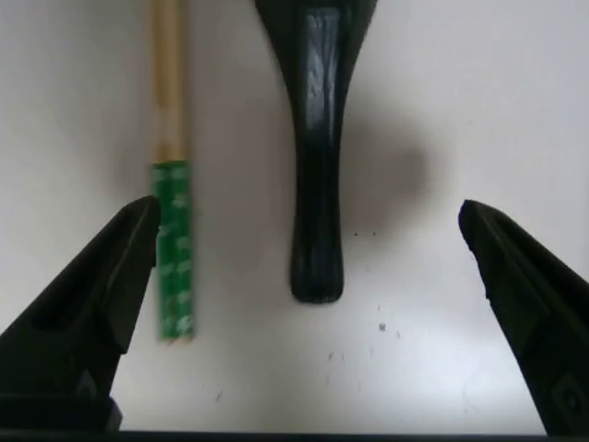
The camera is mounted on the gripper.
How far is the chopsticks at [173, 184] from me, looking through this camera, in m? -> 0.149 m
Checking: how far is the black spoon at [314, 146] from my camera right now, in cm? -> 14.0 cm
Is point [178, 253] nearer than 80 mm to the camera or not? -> no
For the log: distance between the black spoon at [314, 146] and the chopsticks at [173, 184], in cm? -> 5.5 cm
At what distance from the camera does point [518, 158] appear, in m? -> 0.149 m
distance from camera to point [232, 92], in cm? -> 14.4 cm
